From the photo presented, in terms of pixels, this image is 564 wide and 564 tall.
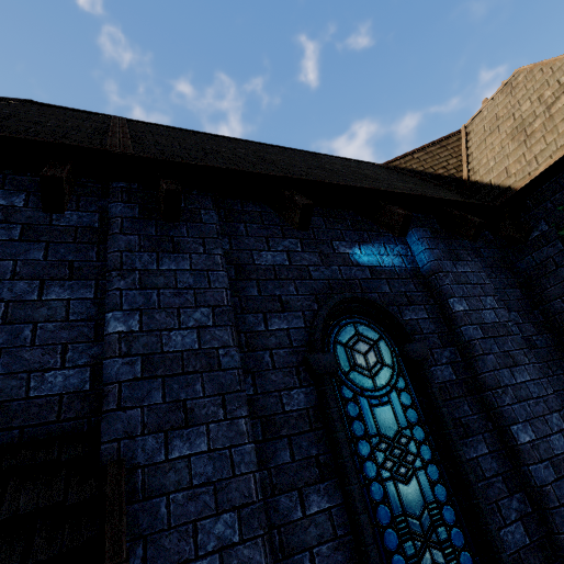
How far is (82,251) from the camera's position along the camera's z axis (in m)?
3.14

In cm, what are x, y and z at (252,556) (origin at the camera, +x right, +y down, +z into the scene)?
(-18, 176, 239)

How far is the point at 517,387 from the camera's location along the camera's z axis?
161 inches

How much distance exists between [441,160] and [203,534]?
7.95 m

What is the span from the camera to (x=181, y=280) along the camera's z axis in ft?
10.3

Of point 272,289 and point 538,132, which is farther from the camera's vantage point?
point 538,132

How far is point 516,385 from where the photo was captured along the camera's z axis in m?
4.10

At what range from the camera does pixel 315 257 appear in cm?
419

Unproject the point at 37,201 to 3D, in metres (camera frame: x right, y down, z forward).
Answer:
(-2.24, -0.75, 3.21)

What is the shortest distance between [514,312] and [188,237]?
473 cm

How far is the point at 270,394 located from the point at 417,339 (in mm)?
1985

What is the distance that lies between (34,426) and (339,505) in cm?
233

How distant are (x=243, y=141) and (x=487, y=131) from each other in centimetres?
503

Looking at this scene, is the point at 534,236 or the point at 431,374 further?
the point at 534,236

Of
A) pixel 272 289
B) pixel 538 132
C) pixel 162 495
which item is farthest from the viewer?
pixel 538 132

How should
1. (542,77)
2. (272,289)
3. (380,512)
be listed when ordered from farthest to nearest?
(542,77) > (272,289) > (380,512)

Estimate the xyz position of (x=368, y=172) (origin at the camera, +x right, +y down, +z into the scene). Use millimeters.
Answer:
(1625, -2066, 6454)

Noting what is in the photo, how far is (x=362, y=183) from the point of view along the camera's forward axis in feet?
15.9

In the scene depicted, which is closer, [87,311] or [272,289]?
[87,311]

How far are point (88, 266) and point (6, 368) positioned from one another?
964mm

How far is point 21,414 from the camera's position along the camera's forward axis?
2453mm

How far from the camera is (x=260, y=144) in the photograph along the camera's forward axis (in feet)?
23.8

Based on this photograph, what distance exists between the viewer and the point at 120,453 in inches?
93.8
